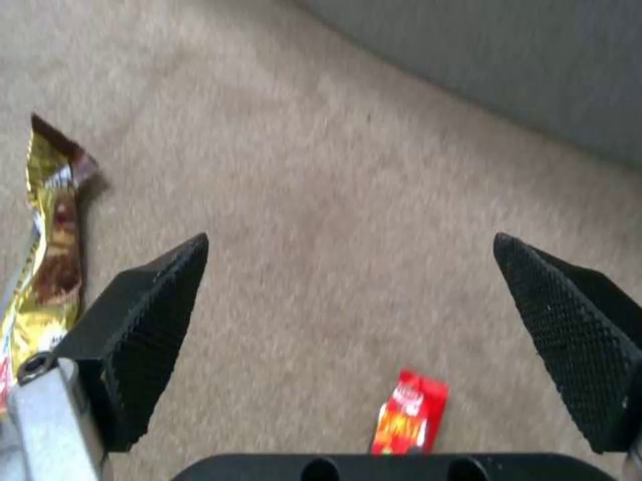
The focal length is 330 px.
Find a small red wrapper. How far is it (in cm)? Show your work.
Position in the image: (409, 414)
Opposite edges: (381, 409), (440, 426)
Span in pixels = sqrt((440 - 381)**2 + (426 - 409)**2) = 61 px
True span ~ 4.2 cm
Distance = focal length * true span / span in pixels = 330 * 4.2 / 61 = 22.7 cm
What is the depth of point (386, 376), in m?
0.245
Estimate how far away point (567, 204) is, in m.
0.299
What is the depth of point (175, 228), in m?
0.287
